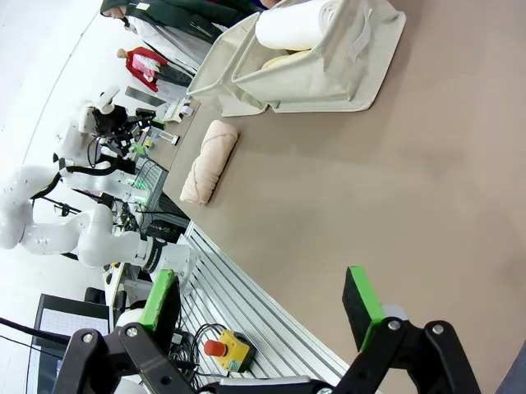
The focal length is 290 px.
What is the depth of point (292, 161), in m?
0.515
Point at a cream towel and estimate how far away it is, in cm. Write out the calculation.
Position in the image: (209, 160)
Edge pixels: (192, 203), (227, 123)
Apparent size = √((227 − 192)² + (203 − 123)²) = 87 px
Actual size ≈ 21.4 cm
Distance from the camera = focal length × actual size / apparent size = 290 × 21.4 / 87 = 71.3 cm
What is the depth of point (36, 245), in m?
0.706
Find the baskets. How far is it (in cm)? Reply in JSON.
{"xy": [312, 74], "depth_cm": 37.4}
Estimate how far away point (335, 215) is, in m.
0.391
